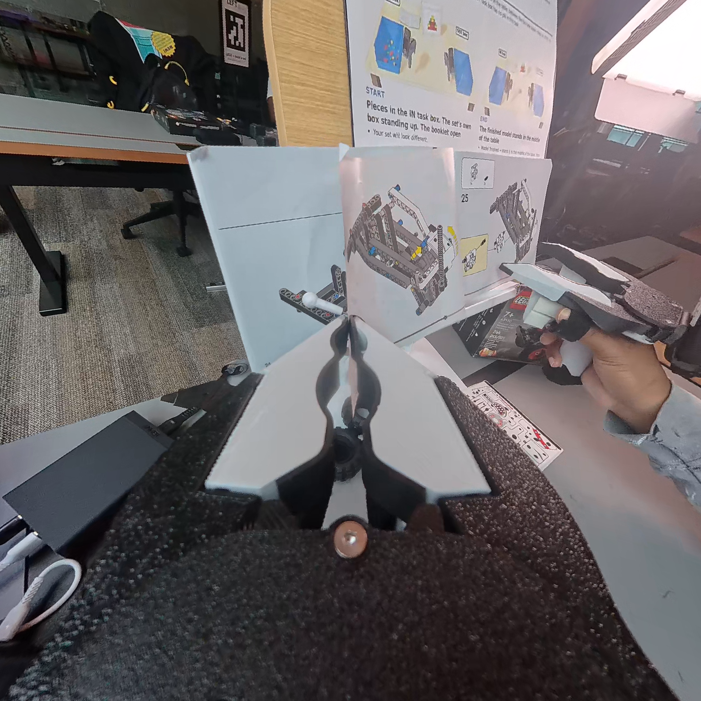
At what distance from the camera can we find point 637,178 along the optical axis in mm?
1210

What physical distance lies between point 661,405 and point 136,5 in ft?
12.176

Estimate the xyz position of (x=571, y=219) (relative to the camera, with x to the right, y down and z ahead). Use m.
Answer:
(1.232, -0.726, 1.637)

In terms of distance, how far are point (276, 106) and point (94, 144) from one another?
1.302 metres

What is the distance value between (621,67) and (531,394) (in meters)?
0.506

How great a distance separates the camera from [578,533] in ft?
0.185

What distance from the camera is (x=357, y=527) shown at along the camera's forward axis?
0.177 ft

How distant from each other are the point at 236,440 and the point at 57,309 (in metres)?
1.739

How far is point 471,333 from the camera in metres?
0.506

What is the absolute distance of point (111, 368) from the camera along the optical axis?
1.145 metres

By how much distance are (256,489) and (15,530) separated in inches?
11.78

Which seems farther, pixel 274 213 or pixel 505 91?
pixel 505 91

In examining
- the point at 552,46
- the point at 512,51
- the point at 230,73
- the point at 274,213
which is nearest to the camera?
the point at 274,213

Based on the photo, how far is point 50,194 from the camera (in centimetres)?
207.9

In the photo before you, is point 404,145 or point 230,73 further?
point 230,73

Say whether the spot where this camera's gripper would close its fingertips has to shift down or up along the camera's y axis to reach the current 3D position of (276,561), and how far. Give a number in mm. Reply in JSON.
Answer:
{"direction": "down", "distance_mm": 49}

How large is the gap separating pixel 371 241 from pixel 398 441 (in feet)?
0.406

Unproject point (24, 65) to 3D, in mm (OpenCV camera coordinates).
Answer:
(-2446, -2141, 2207)

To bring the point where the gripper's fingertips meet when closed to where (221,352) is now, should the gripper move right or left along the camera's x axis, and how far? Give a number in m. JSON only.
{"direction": "left", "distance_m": 0.579}

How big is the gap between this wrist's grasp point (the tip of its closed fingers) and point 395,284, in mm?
51

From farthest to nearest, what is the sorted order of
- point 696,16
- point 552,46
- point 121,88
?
point 121,88 > point 696,16 > point 552,46

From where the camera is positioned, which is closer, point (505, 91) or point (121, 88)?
point (505, 91)

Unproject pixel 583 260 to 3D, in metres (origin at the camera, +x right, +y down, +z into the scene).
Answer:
(0.264, -0.102, 0.333)

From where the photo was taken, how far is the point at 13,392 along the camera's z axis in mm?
1003

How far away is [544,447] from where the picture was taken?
39.2 cm

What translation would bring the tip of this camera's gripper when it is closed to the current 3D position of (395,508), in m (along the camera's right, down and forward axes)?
(0.011, 0.054, -0.079)

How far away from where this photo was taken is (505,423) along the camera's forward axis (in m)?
0.408
